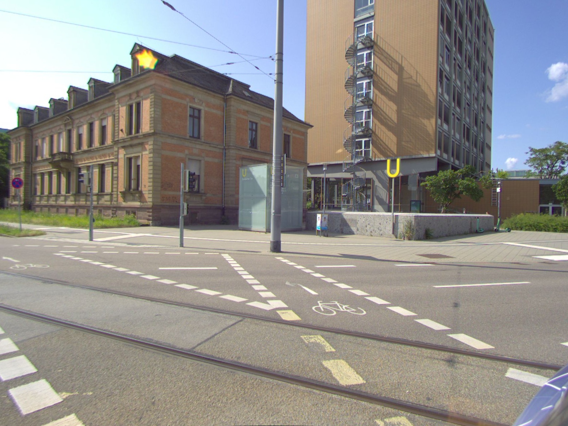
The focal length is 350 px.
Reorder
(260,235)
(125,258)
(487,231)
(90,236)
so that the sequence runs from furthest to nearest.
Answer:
(487,231), (260,235), (90,236), (125,258)

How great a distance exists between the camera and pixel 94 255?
35.5 ft

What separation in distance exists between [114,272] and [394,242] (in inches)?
532

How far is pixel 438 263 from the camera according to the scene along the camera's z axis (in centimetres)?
1206

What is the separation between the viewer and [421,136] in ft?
134

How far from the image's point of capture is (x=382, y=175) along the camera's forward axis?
44.1m

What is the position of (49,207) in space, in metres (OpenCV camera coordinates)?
(-27.38, -0.65, 40.21)

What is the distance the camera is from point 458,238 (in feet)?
66.5

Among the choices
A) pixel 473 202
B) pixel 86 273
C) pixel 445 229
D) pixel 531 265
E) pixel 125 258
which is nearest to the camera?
pixel 86 273

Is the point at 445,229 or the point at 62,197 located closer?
the point at 445,229

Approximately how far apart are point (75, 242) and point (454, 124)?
45.3 meters

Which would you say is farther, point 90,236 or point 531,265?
point 90,236

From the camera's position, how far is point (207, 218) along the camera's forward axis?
96.1 feet

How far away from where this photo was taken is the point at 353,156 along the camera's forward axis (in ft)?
152

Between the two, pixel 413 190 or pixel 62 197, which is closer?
pixel 62 197

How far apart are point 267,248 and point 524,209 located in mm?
36324

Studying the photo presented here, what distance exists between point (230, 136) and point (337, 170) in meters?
21.3

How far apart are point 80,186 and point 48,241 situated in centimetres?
2244

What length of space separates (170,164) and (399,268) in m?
20.7

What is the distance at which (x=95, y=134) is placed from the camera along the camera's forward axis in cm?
3280

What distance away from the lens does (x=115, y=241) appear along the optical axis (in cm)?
1562

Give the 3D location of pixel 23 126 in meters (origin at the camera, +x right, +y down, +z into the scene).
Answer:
(-32.50, -10.44, 42.93)

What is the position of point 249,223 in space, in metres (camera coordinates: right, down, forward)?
(-2.29, 0.69, 23.20)
